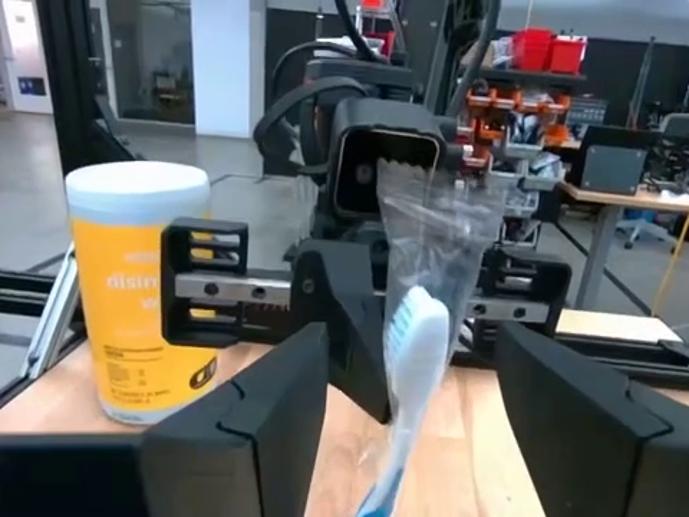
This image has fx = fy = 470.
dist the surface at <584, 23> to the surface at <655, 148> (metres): 2.8
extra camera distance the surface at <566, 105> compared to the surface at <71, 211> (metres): 1.5
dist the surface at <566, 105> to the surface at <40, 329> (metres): 2.0
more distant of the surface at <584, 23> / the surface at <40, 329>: surface at <584, 23>
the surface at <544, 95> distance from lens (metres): 1.9
